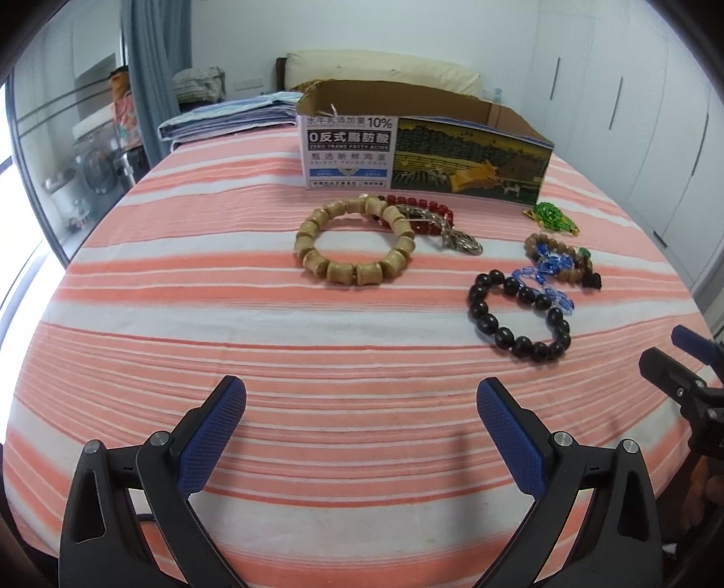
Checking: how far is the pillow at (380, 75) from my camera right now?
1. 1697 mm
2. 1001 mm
1
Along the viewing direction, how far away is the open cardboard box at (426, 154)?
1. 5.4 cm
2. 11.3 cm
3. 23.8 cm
3
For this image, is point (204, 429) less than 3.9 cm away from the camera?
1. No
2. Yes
1
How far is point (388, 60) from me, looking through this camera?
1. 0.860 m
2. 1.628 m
2
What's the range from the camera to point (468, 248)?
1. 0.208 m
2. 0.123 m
1
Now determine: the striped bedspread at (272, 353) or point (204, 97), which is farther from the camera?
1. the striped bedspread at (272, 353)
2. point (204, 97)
2
